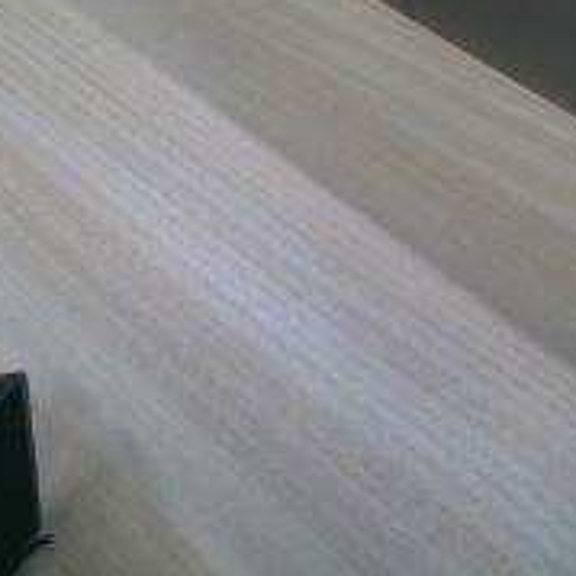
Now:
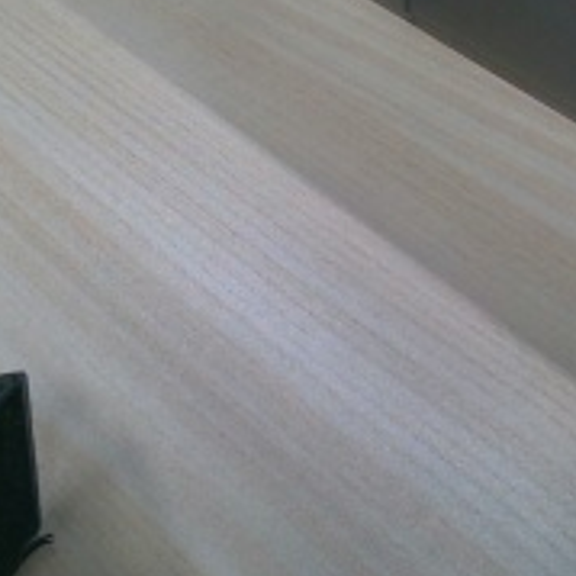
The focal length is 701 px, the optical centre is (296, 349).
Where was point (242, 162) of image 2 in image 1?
[242, 155]
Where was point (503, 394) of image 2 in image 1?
[502, 382]
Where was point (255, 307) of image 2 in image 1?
[256, 298]
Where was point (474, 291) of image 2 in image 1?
[473, 281]
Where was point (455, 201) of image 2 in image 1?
[453, 192]
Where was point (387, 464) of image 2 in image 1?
[387, 452]
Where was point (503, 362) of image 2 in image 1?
[502, 351]
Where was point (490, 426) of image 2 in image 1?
[489, 414]
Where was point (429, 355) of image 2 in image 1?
[428, 345]
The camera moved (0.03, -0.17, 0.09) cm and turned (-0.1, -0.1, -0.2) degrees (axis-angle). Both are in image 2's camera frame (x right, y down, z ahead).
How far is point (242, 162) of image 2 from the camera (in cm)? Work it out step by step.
In image 1: (242, 155)
Lens distortion: small
With the camera's turn undone = (242, 155) rotated by (0.1, 0.1, 0.2) degrees = (244, 154)
Disparity in y = 154 - 162 = -8 px, too small to triangulate
Depth by eye ~ 12.8 cm
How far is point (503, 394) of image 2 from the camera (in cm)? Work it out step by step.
In image 1: (502, 382)
Lens distortion: small
With the camera's turn undone = (502, 382) rotated by (0.1, 0.1, 0.2) degrees = (503, 382)
Disparity in y = 382 - 394 = -12 px
Pixels from centre = 382 - 349 = 33 px
Depth = (focal length * move down - pixels from centre * move ahead) / disparity = (701 * (-0.17) - 33 * 0.09) / (-12) = (-119.17 - 2.97) / (-12) = -122.14 / (-12) = 10.2 cm
